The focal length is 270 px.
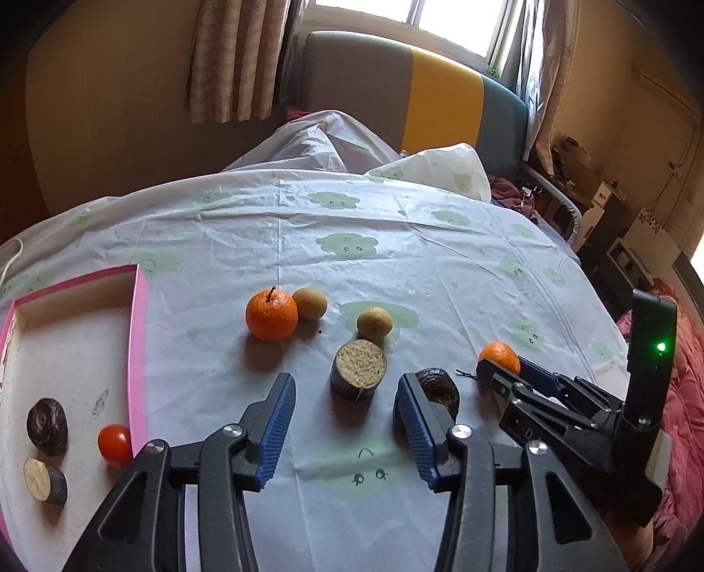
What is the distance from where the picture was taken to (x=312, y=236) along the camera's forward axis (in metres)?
0.282

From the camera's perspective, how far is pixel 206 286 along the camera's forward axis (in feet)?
0.706

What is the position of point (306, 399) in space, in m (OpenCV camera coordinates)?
(-0.026, 0.062, 0.173)

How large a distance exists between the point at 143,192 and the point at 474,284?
1.429ft

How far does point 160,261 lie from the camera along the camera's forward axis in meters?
0.221

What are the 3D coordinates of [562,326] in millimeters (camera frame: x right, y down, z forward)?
(286, 26, 274)

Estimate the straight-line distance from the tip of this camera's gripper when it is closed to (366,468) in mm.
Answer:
70

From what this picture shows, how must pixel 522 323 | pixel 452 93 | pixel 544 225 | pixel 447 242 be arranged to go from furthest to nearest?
pixel 544 225 > pixel 452 93 > pixel 447 242 > pixel 522 323

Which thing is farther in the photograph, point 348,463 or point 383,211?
point 383,211

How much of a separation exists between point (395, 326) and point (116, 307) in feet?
0.822

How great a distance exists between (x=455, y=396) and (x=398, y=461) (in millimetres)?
57

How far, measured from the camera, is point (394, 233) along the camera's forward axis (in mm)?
313

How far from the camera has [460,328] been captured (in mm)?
238

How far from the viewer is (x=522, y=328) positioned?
0.841 ft

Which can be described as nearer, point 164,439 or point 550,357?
point 164,439

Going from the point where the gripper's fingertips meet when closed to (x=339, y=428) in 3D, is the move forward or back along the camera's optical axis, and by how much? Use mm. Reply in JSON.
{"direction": "forward", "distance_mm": 33}

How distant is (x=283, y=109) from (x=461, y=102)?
0.712 metres

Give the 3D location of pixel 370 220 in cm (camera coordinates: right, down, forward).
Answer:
(3.0, -10.6, 32.0)

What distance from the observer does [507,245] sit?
0.365 metres

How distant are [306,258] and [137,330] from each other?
16.7 cm

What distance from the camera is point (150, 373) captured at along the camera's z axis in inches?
6.13

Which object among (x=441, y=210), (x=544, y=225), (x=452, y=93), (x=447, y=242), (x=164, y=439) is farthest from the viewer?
(x=544, y=225)

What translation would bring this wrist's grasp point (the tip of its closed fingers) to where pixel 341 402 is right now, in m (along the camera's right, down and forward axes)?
(-0.003, 0.030, 0.046)

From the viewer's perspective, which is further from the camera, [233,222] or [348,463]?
[233,222]

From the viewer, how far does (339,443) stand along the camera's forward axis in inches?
6.18

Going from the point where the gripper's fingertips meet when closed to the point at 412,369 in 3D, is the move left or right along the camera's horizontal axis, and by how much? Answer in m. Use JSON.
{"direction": "right", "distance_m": 0.052}

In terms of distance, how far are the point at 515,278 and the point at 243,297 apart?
1.085 feet
